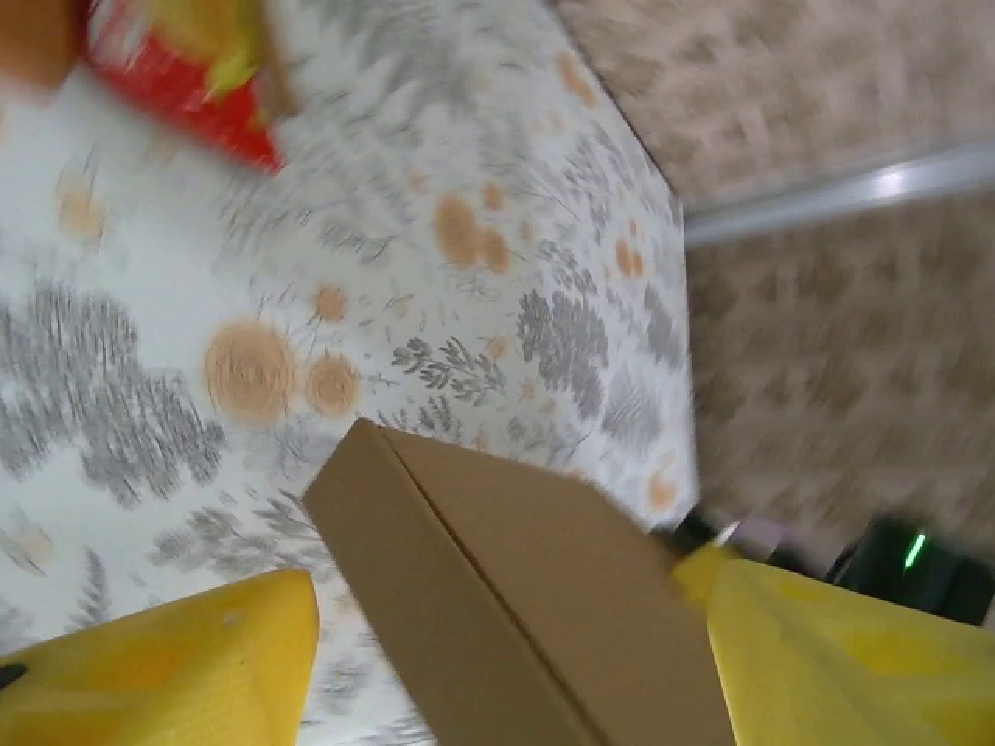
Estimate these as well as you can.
- If a hook dragged the red snack packet at pixel x=188, y=58 horizontally until it reached the nearer side edge of the picture, would it move right or left?
[A] right
[B] left
- [B] left
- Swinging the camera left or right: which one points it more away from the red snack packet at pixel x=188, y=58?
[A] right
[B] left
- [A] right
